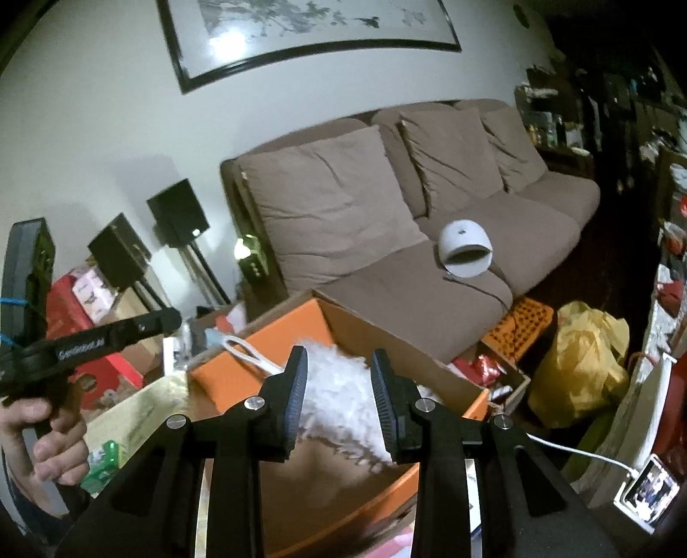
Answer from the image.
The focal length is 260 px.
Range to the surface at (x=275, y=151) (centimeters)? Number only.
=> 83.3
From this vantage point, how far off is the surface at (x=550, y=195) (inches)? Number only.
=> 37.0
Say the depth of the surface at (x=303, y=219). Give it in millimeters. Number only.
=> 827
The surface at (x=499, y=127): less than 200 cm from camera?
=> yes
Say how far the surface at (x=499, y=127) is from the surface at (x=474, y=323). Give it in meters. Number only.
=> 1.155
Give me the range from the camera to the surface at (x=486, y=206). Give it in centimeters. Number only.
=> 100.0
